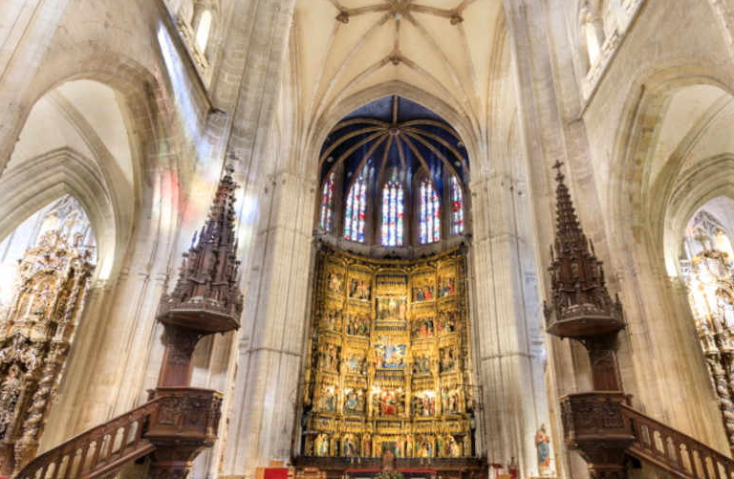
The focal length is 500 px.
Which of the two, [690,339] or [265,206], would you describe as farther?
[265,206]

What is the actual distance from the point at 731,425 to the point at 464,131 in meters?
13.1

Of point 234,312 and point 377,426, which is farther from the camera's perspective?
point 377,426

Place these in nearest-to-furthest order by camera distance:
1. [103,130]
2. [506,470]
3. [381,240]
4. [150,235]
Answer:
[150,235]
[103,130]
[506,470]
[381,240]

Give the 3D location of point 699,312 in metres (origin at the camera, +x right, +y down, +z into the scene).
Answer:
(10.25, 2.23, 14.74)

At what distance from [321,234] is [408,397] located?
28.1ft

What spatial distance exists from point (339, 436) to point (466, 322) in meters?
7.06

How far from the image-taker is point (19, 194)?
13.0m

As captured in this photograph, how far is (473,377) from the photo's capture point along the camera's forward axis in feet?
67.0

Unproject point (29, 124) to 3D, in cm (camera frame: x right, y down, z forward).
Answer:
(-773, -268, 1190)

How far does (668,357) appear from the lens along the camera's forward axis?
25.8 feet

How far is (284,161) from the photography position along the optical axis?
19.0 meters

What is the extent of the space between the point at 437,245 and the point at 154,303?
18.3 m

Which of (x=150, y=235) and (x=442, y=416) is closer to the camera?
(x=150, y=235)

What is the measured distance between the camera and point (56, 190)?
13.8 metres

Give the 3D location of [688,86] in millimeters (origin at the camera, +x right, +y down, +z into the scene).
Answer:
(5426, -2579, 7859)

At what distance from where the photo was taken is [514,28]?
12.2 meters

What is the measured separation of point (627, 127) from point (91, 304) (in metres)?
10.9

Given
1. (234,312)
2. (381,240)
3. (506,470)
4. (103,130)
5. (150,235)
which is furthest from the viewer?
(381,240)

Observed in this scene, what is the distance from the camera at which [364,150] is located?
91.0 feet

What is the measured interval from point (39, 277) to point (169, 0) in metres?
11.8

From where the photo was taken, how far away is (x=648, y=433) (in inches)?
283

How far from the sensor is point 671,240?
1162 cm
